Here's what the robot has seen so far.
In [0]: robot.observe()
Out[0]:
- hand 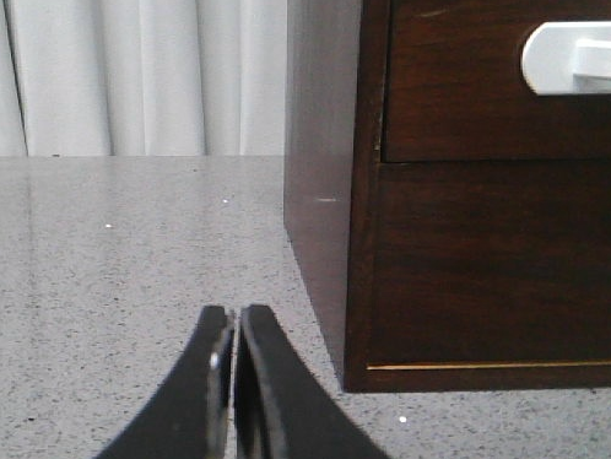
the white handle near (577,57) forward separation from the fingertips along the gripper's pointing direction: 15.7 centimetres.
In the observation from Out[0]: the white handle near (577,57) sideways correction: Right 14.6 centimetres.
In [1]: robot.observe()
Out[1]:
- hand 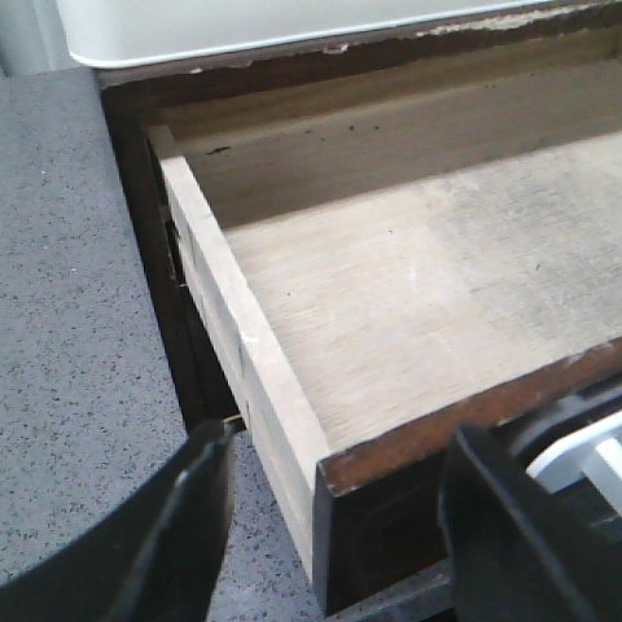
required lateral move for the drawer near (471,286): Right.
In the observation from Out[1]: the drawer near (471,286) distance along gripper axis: 17.0 centimetres.
